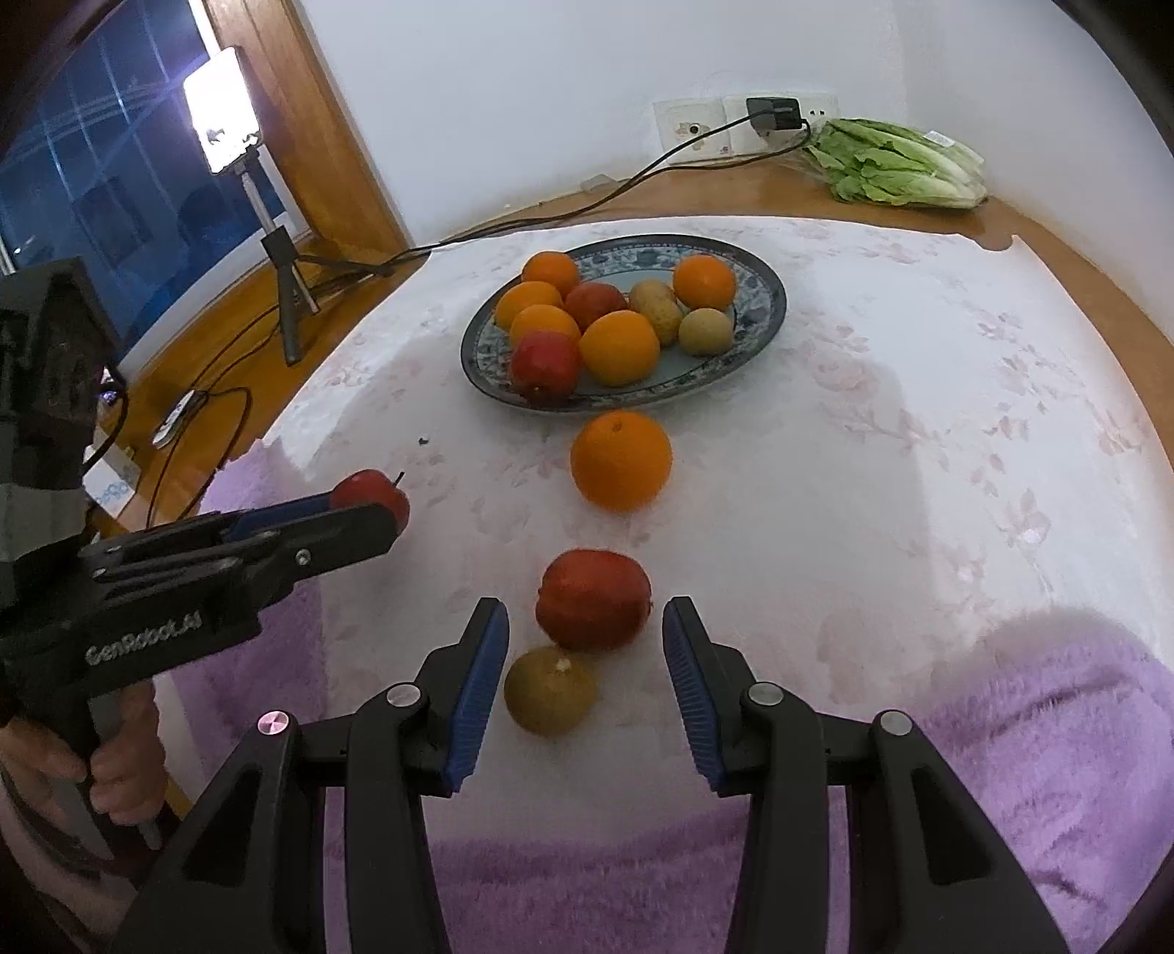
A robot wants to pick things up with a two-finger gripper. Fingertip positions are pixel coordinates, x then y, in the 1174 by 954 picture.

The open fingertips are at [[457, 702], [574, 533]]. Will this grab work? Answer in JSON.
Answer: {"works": false, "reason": "slips"}

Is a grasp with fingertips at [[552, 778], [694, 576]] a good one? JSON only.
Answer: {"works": false, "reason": "slips"}

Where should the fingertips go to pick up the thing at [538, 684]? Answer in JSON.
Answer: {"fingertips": [[515, 623], [660, 684]]}

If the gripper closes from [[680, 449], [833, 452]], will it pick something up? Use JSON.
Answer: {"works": false, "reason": "finger_hits_object"}

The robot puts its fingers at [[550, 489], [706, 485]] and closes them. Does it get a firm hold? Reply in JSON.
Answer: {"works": true}

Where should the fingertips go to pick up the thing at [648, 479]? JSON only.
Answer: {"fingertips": [[548, 471], [712, 485]]}

